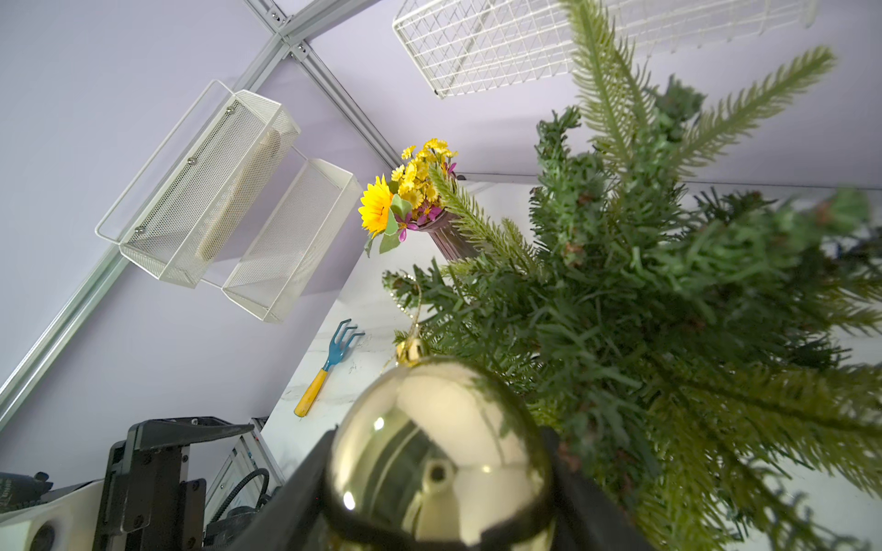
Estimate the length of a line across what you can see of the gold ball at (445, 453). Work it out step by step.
Real size: about 4.7 cm
Endpoints: (331, 452), (546, 454)
Size in the image = sqrt((546 - 331)^2 + (454 - 452)^2) = 215 px
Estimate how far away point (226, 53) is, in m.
0.58
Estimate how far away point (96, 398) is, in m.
0.56
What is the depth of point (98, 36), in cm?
47.0
